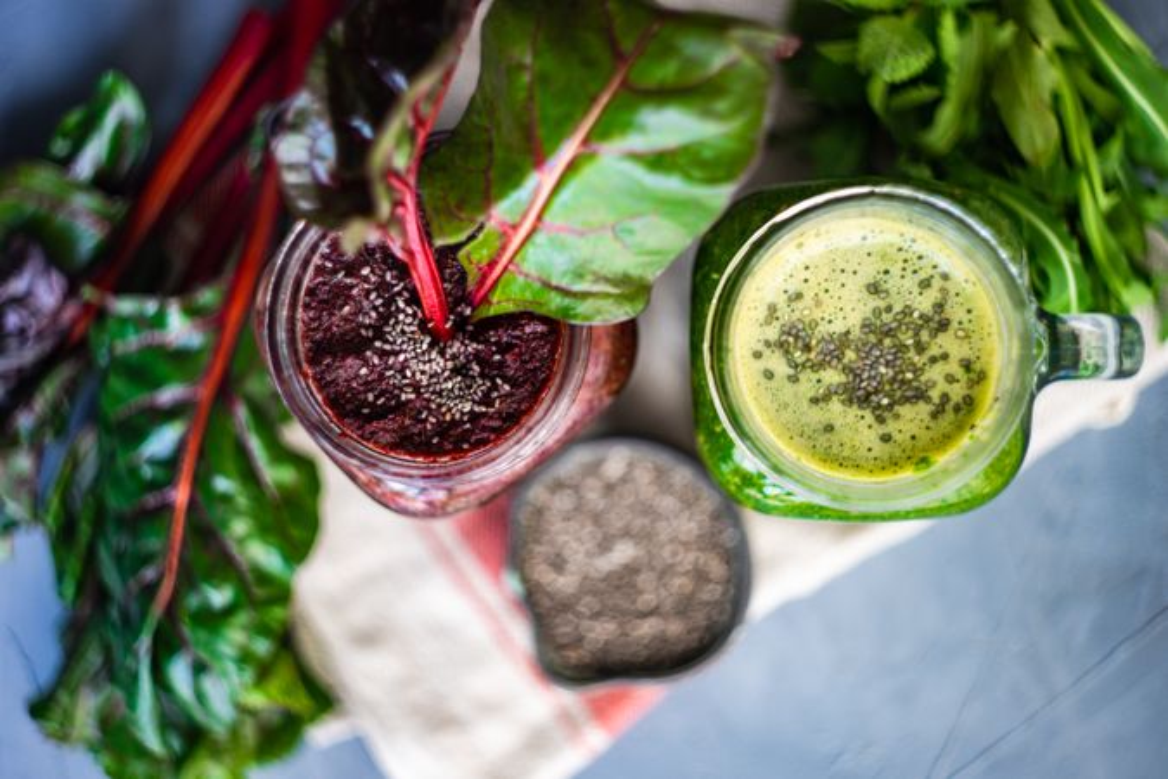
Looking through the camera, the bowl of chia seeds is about 51.2 cm away.
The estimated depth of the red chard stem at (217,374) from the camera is 48.0 cm.
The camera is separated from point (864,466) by 42.0 cm.
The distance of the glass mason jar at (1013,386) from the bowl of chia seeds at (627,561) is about 14.6 cm.
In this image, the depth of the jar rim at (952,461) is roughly 41.0 cm.
